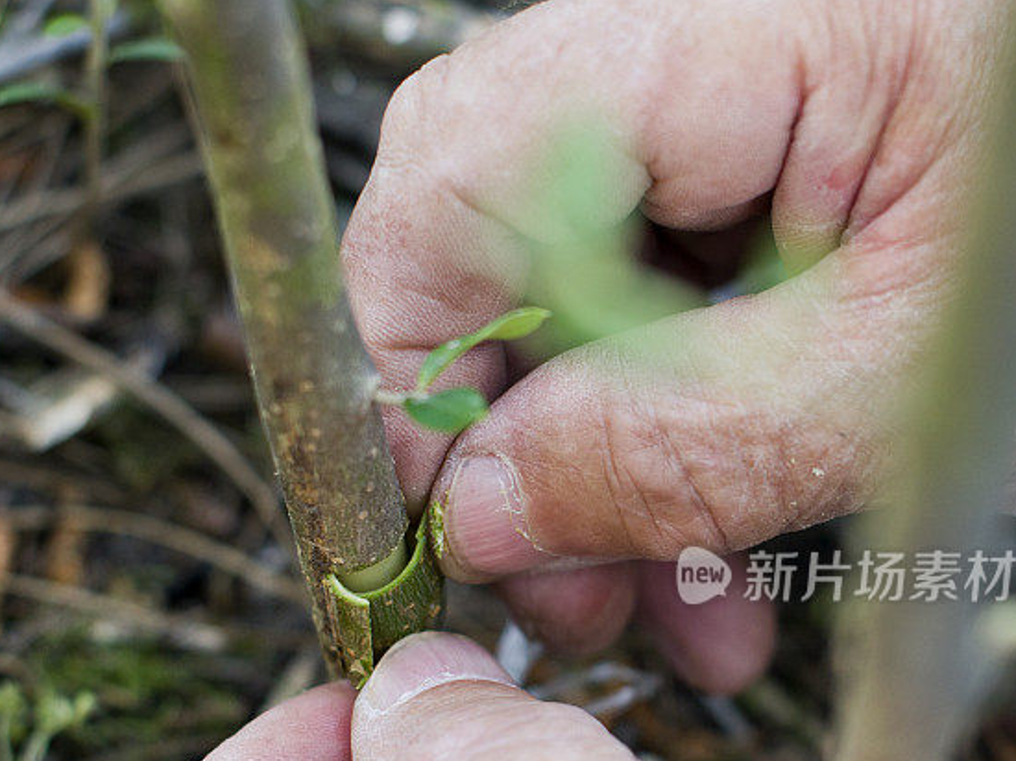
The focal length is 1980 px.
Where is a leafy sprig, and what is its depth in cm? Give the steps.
Position in the image: (460, 398)
Opposite edges: (414, 420), (531, 307)
Size in the image = sqrt((531 - 414)^2 + (420 - 307)^2) = 163 px
Actual size: about 2.1 cm
Depth = focal length * actual size / size in the image = 1980 * 2.1 / 163 = 25.5 cm
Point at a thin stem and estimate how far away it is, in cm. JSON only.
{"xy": [95, 61], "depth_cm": 37.9}
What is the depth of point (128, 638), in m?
0.40
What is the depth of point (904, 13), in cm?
29.4
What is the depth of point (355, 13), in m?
0.43
